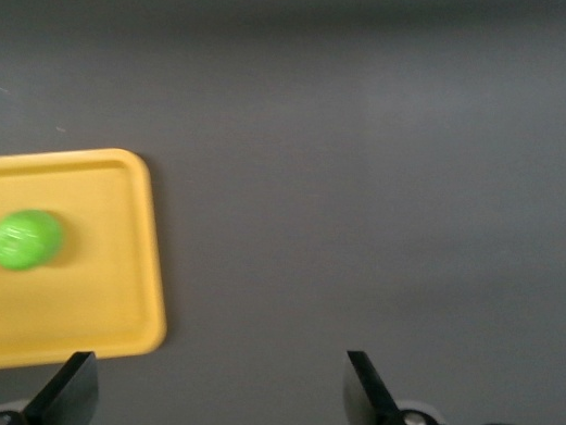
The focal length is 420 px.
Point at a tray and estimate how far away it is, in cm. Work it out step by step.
Pixel: (96, 298)
Edge pixels: (13, 156), (30, 364)
Apparent size = √((30 - 13)² + (364 - 156)²) = 209 px
True size ≈ 26.9 cm
Depth = focal length · true size / apparent size = 420 · 26.9 / 209 = 54.1 cm
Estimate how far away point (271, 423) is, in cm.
60.4
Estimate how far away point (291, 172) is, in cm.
55.5
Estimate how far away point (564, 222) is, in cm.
59.6
